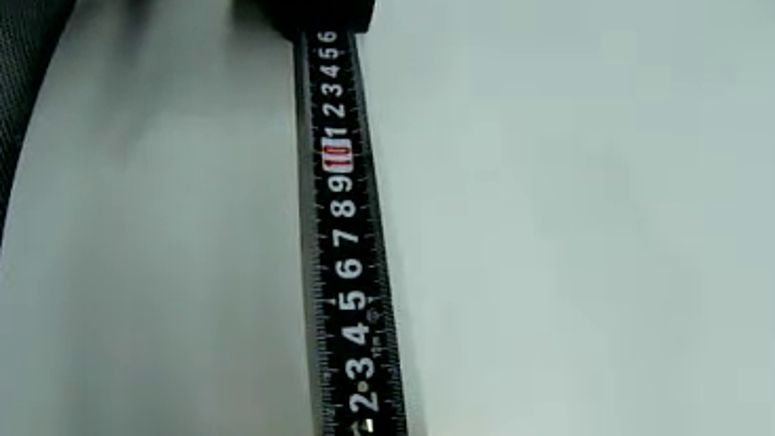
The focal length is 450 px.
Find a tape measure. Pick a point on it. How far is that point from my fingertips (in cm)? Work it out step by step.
Where the fingertips would meet: pixel (385, 431), depth: about 12.5 cm
Tape measure: pixel (354, 342), depth: about 11.7 cm
Forward = object depth - fingertip depth = 11.7 - 12.5 = -0.8 cm
Right of the fingertips: about -0.9 cm
Down from the fingertips: about -3.1 cm
Distance = sqrt(forward^2 + right^2 + down^2) = sqrt((-0.8)^2 + (-0.9)^2 + (-3.1)^2) = 3.3 cm
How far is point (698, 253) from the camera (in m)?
0.144
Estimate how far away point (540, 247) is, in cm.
14.8
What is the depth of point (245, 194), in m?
0.159
